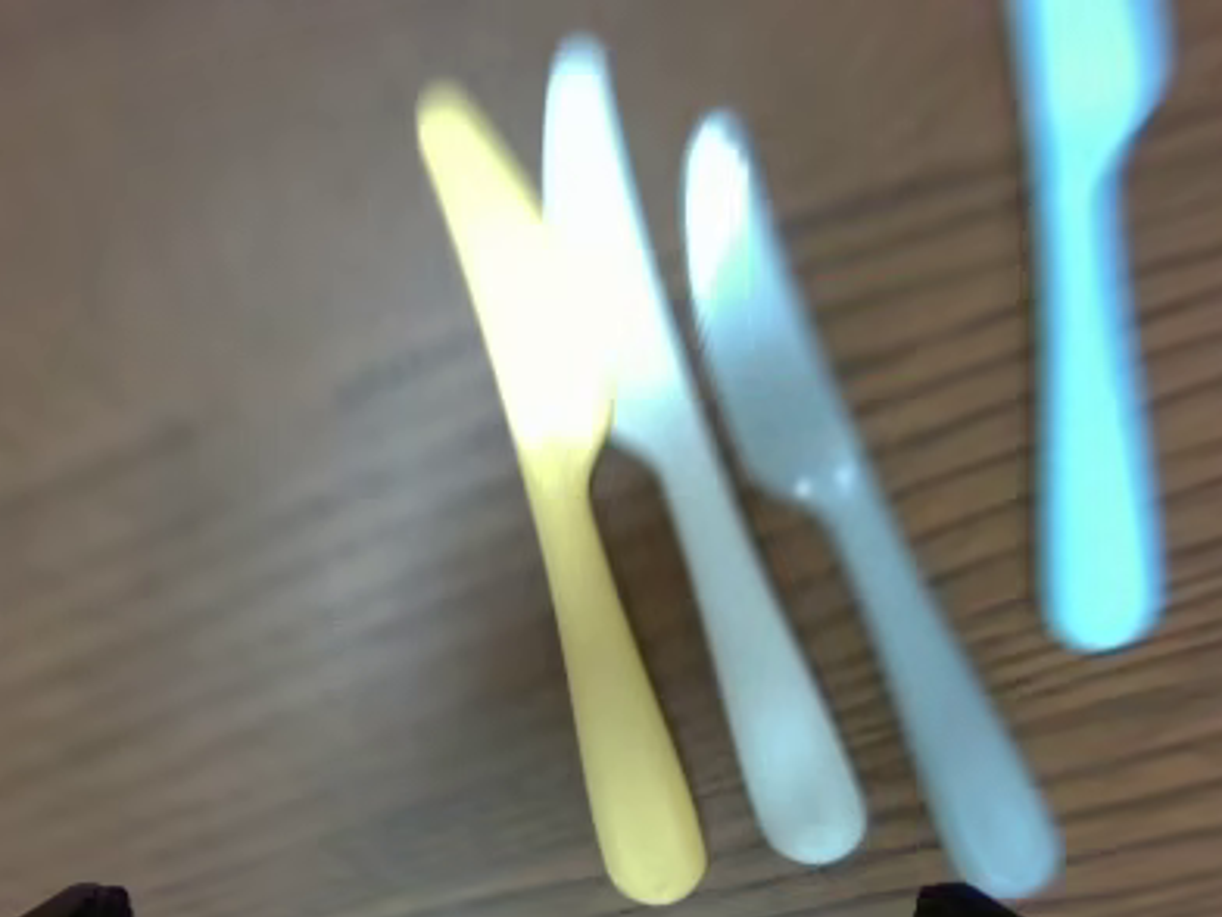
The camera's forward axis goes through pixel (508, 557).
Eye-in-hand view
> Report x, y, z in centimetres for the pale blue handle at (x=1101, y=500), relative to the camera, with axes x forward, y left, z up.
20.3, -12.0, 1.2
